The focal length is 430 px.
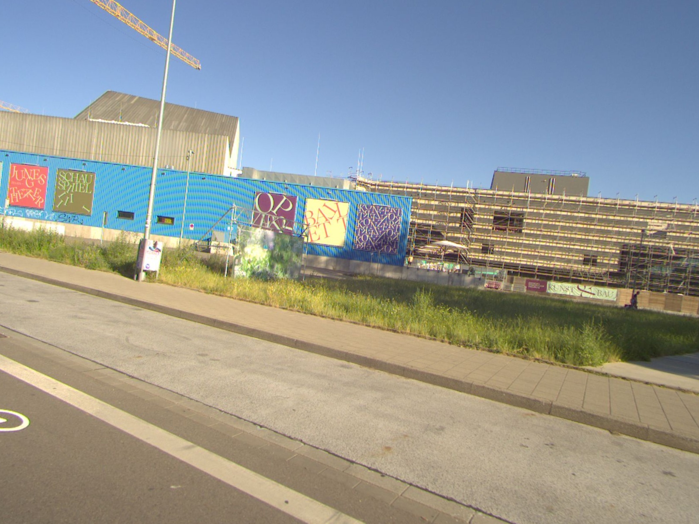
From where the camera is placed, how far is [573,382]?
6.39 meters

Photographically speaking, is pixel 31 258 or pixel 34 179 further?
pixel 34 179

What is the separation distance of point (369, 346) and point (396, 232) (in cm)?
3574

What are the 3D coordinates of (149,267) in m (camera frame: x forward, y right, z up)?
(13.11, -6.04, -0.18)

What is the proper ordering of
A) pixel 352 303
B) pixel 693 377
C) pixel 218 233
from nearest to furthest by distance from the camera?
pixel 693 377 < pixel 352 303 < pixel 218 233

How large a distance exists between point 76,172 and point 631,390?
52724 millimetres

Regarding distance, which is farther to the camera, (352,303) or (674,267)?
(674,267)

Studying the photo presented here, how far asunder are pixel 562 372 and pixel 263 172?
46.6 metres

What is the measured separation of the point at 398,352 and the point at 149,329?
440 centimetres

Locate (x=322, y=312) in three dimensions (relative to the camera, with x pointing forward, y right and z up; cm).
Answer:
(1044, -66, -119)

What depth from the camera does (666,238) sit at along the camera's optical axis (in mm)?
78351

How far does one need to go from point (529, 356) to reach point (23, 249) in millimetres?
19695

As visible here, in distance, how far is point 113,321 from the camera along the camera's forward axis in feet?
25.8

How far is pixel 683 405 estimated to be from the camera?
19.1ft

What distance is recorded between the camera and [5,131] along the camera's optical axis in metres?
68.3

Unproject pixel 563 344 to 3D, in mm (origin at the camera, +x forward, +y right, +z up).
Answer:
(7981, 4002, -1486)

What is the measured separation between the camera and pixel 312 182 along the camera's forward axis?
49576 mm

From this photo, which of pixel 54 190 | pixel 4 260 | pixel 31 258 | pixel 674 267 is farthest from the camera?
pixel 674 267

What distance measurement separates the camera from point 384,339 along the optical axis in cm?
826

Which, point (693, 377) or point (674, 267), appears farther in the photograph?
point (674, 267)

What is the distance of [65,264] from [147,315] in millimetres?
9298

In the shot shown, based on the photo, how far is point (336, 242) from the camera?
4321 cm

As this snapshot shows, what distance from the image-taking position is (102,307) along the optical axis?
9149mm
